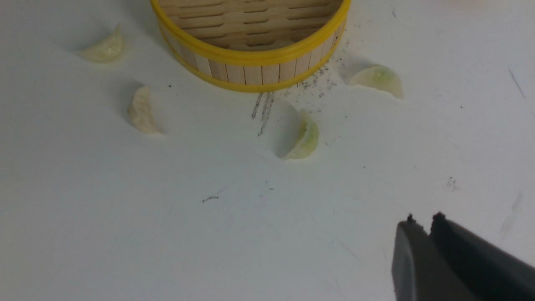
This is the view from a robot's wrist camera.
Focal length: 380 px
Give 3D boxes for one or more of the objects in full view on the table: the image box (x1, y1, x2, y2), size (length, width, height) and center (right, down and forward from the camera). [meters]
pale green dumpling: [284, 110, 319, 159]; [0.060, 0.028, 0.025]; [0.041, -0.018, 0.403] m
pale green dumpling: [349, 65, 404, 99]; [0.060, 0.016, 0.029]; [0.125, -0.078, 0.424] m

